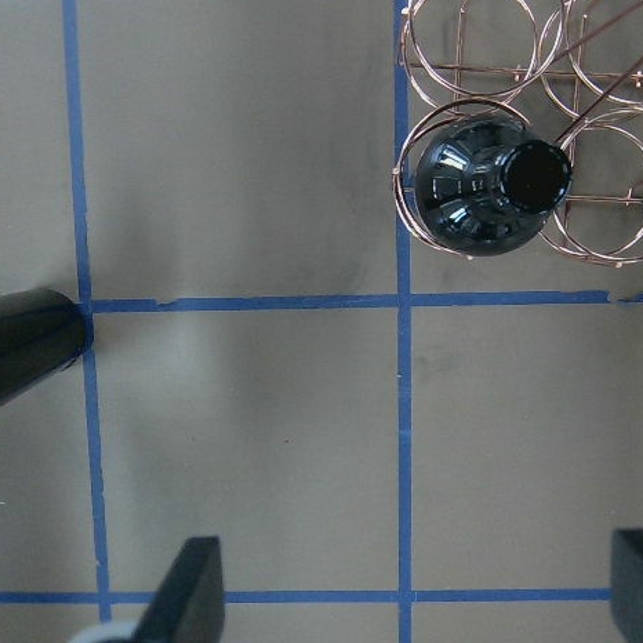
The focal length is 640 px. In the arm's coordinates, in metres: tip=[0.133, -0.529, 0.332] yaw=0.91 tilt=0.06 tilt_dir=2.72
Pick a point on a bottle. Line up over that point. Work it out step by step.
Bottle: pixel (491, 181)
Spot straight below the gripper: (388, 363)
Offset right in the picture: about 0.037 m
Offset up in the picture: about 0.101 m
Picture right, in the arm's axes = (cos(yaw), sin(yaw)) = (cos(0.91), sin(0.91)) = (0.614, 0.790)
Picture up, in the arm's axes = (-sin(yaw), cos(yaw)) = (-0.790, 0.614)
Move = offset right * picture right + offset up * picture up = 0.037 * (0.614, 0.790) + 0.101 * (-0.790, 0.614) = (-0.057, 0.091) m
Goal = tip + move = (0.133, -0.529) + (-0.057, 0.091) = (0.076, -0.438) m
Length of the move = sqrt((-0.057)^2 + 0.091^2) = 0.107 m
Lined up to begin with (within 0.02 m)? 0.107 >= 0.02, so no
